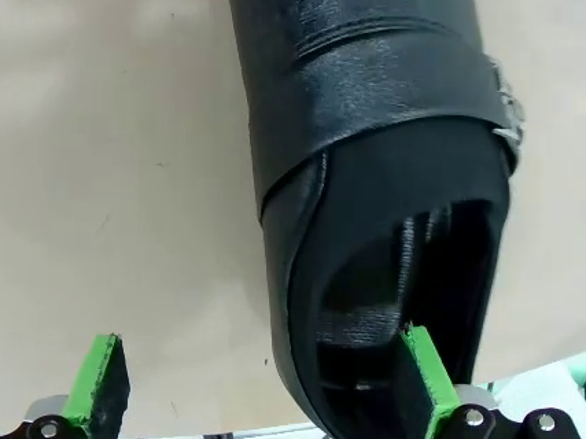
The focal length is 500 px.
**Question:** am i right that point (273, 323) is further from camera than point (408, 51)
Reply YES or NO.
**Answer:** YES

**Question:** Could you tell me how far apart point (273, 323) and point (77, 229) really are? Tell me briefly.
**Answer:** Close to 9.8cm.

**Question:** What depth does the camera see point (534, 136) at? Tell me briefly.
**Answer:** 22.1cm, roughly.

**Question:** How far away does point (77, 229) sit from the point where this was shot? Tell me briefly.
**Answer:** Approximately 18.6cm.

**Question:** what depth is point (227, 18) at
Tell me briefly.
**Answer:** 16.6cm from the camera.

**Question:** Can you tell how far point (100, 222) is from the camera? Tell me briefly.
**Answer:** 18.7cm.

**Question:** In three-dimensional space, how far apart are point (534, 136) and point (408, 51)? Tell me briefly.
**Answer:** I'd say 14.6cm.

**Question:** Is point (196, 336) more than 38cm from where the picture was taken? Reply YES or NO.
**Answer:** NO

